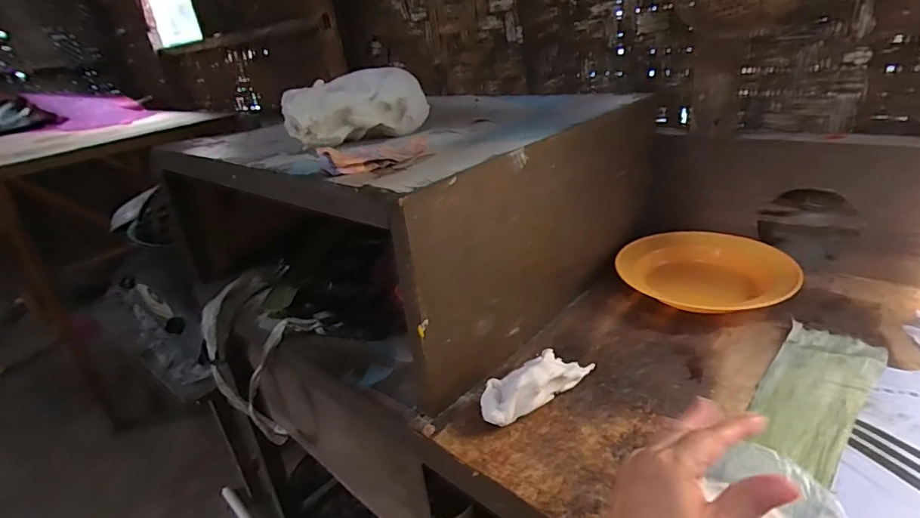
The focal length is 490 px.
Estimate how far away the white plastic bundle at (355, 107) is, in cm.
64.6
